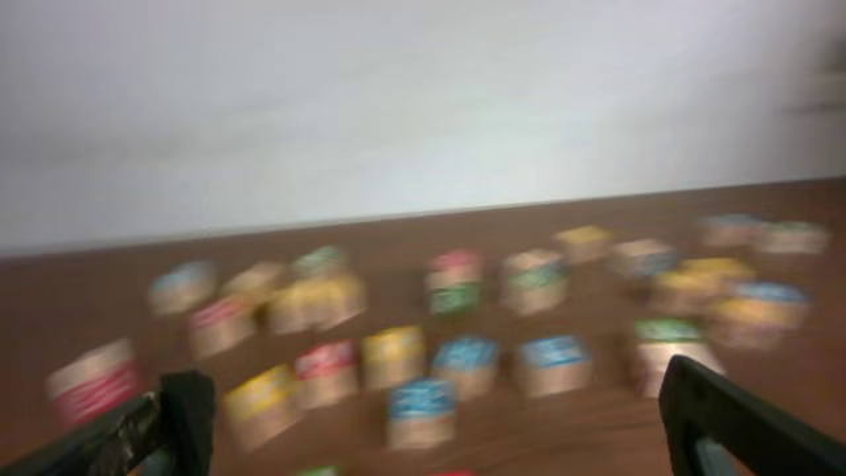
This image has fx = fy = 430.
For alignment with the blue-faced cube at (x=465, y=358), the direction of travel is right.
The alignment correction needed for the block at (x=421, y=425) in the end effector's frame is 0.1 cm to the left and 16.6 cm down.
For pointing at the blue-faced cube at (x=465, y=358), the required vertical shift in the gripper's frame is down.
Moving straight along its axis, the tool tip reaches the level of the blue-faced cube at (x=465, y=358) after 18.6 cm.
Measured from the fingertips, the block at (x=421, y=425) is 21.1 cm away.
